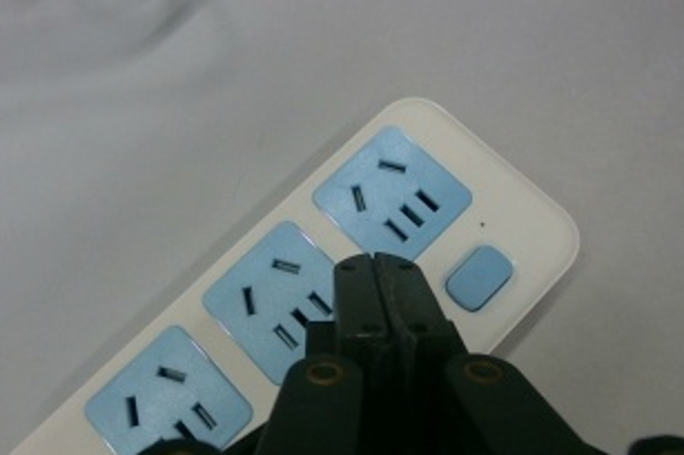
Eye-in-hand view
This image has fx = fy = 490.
**Which way, right or left in the camera's view, would the strip near (308, 304) move if kicked on the side turned away from the rounded blue button near (477, 275)? Return JSON.**
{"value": "right"}

**If you swept your gaze across the photo from one side edge to the other, which edge, right or left, should you start from to reach the rounded blue button near (477, 275) as late as possible? Return JSON.**
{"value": "left"}

